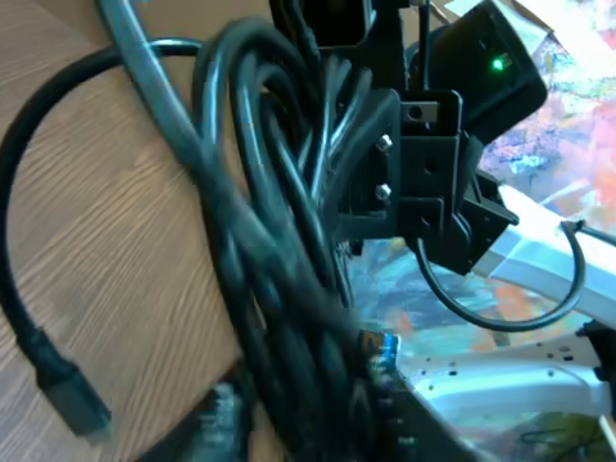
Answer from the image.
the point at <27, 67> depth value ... 66.6 cm
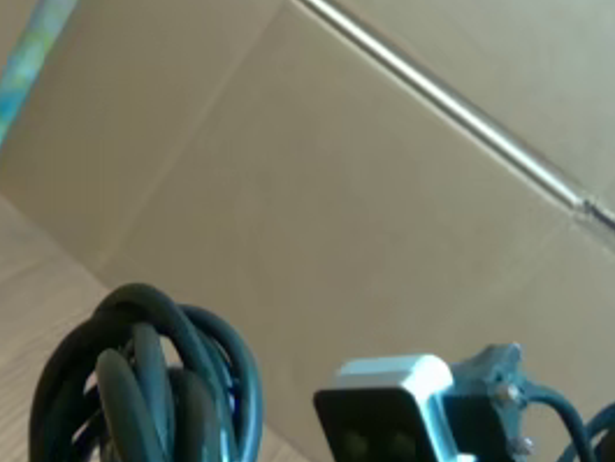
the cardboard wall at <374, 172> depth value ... 85.2 cm
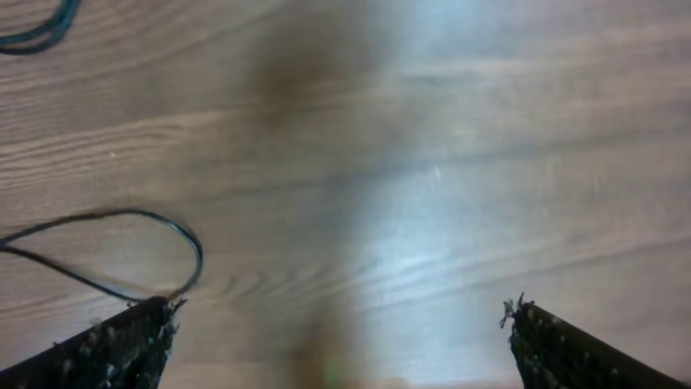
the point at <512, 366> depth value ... 37.6 cm
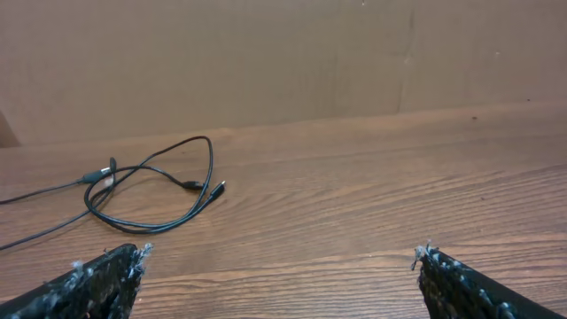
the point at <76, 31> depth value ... 50.5 cm
